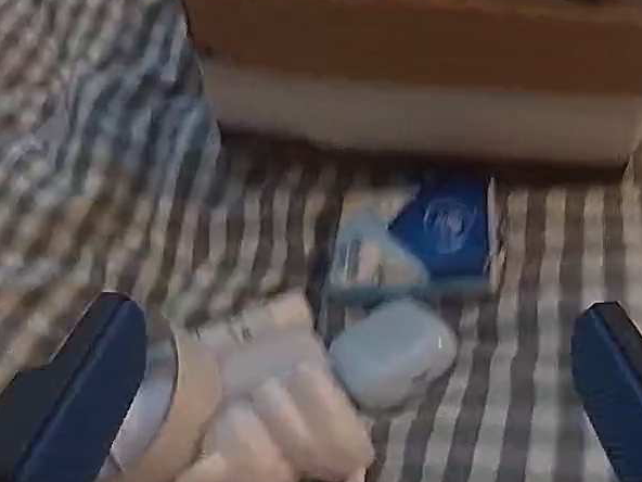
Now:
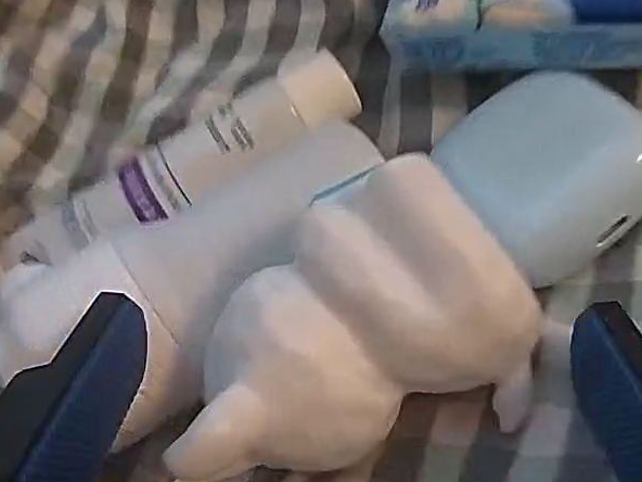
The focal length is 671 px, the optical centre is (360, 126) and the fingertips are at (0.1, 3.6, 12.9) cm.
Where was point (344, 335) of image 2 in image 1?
[267, 437]
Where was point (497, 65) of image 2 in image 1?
[380, 298]
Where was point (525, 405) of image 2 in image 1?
out of view
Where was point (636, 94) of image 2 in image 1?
[460, 306]
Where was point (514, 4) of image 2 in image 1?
[399, 272]
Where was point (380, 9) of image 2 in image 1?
[322, 256]
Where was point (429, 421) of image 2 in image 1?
out of view
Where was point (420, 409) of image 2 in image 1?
out of view
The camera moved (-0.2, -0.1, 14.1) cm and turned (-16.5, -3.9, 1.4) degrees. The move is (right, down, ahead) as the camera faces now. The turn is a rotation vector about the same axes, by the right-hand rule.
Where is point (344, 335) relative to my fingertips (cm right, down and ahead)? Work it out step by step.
In image 1: (267, 437)
Lens distortion: too large to triangulate
Estimated depth ≈ 10.3 cm
Right of the camera = (x - centre x) · depth / focal length = (344 - 360) · 10.3 / 671 = -0.2 cm
Down from the camera = (y - centre y) · depth / focal length = (335 - 126) · 10.3 / 671 = 3.2 cm
From the fingertips = (right, down, depth) - fingertips = (-0.2, 3.2, 10.3) - (0.1, 3.6, 12.9) = (-0.3, -0.4, -2.6) cm
Between the fingers? yes
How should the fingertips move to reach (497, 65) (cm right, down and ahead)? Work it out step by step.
In image 1: (380, 298)
Lens distortion: small
Corrected for the turn = (380, 298) rotated by (16.5, 3.9, -1.4) degrees = (427, 100)
Disparity in x = 427 - 497 = -70 px
Pixels from centre = 427 - 360 = 67 px
Depth = (focal length · move right - pixels from centre · move ahead) / disparity = (671 · (-0.2) - 67 · 14.1) / (-70) = (-134.2 - 944.7) / (-70) = -1078.9 / (-70) = 15.4 cm
Right of the camera = (x - centre x) · depth / focal length = (497 - 360) · 15.4 / 671 = 3.1 cm
Down from the camera = (y - centre y) · depth / focal length = (65 - 126) · 15.4 / 671 = -1.4 cm
From the fingertips = (right, down, depth) - fingertips = (3.1, -1.4, 15.4) - (0.1, 3.6, 12.9) = (3.0, -5.0, 2.5) cm
Between the fingers? no
